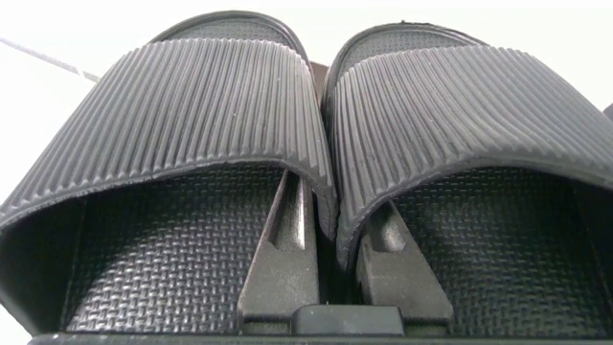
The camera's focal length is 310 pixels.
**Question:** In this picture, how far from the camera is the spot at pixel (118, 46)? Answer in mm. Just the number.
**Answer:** 361

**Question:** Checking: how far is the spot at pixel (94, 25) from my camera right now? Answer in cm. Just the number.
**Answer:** 38.0

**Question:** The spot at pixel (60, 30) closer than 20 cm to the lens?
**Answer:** no

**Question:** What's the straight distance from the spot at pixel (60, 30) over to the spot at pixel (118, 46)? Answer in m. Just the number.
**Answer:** 0.087

